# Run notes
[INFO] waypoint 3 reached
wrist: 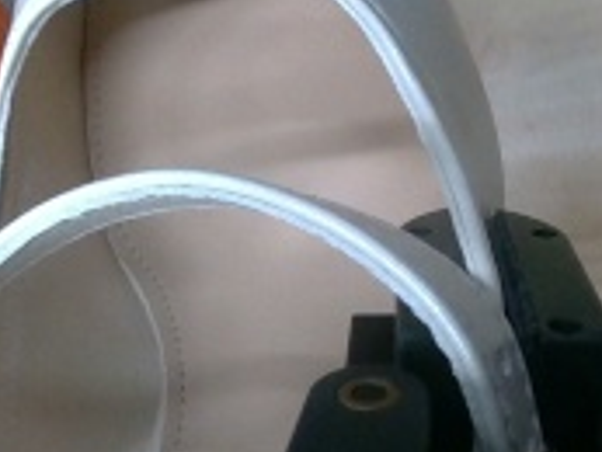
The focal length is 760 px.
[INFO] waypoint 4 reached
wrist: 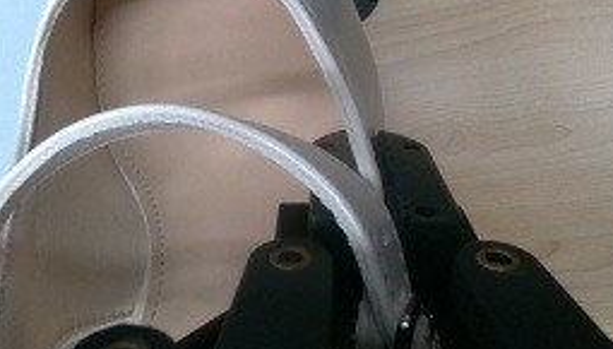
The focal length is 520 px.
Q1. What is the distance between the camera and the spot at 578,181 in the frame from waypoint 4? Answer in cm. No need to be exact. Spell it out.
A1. twenty-six centimetres

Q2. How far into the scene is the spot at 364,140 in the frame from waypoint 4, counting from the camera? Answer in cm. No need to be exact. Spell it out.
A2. ten centimetres

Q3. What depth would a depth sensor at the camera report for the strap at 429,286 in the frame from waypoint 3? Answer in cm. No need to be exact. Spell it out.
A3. eight centimetres

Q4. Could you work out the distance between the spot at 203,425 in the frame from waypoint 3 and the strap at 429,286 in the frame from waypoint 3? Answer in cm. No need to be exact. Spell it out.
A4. nine centimetres

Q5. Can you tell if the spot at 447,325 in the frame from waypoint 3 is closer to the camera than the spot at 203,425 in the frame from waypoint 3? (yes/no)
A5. yes

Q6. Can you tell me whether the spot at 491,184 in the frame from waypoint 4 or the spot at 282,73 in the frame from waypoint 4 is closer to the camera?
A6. the spot at 282,73 in the frame from waypoint 4

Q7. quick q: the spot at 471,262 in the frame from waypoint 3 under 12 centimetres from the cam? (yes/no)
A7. yes

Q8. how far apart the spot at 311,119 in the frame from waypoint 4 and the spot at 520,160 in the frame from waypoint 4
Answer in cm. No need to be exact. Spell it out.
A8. seventeen centimetres

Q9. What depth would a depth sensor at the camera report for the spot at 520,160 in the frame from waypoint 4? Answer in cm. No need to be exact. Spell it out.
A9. twenty-seven centimetres

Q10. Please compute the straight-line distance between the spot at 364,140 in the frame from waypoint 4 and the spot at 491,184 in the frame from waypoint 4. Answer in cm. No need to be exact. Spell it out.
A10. twenty centimetres

